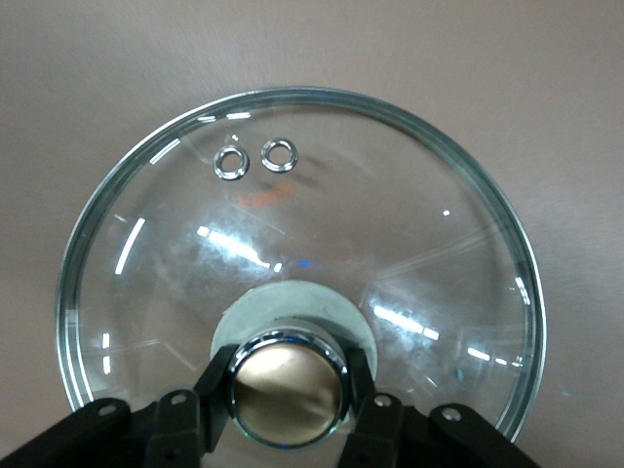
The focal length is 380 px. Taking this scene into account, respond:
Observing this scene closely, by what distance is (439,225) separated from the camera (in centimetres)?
19.0

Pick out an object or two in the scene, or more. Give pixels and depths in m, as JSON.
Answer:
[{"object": "lid", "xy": [292, 223], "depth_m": 0.192}]

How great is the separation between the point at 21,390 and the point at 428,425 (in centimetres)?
25.5

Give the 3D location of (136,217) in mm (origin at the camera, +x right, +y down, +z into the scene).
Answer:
(-91, -10, 192)

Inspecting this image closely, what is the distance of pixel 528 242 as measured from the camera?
0.188 m

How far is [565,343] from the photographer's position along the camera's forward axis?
210 mm

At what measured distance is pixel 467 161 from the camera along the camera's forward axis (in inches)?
7.32

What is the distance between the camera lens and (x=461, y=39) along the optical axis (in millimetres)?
183

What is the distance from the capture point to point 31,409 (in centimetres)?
23.8

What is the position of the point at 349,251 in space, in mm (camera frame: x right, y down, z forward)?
(18, 7, 193)

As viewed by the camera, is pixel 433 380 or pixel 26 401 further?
pixel 26 401

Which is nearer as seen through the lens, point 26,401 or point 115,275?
point 115,275

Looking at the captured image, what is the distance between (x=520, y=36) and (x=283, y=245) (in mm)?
154

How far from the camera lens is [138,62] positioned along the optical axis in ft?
0.637

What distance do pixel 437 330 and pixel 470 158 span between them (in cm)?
8.9

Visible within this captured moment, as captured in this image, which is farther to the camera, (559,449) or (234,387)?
(559,449)

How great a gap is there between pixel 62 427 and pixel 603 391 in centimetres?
26.0

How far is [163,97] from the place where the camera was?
0.646 feet
